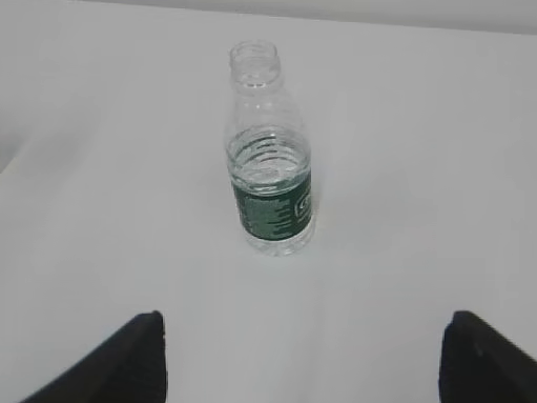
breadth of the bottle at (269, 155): 5.8 centimetres
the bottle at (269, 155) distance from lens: 34.6 centimetres
